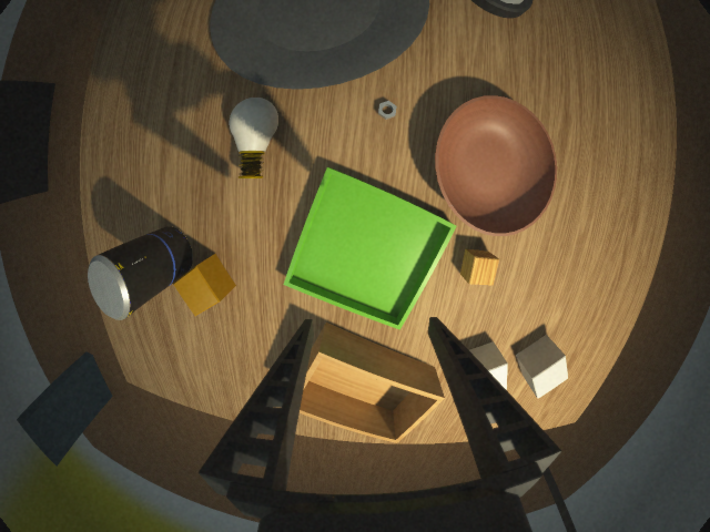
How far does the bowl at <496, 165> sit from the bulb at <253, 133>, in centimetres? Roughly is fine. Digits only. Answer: 24
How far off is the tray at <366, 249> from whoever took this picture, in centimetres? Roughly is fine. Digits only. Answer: 28
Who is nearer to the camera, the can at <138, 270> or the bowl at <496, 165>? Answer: can
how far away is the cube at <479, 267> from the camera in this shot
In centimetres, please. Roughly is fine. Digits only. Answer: 25
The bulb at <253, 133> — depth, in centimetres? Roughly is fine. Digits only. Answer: 20
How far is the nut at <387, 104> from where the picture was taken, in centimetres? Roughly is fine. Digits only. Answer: 22
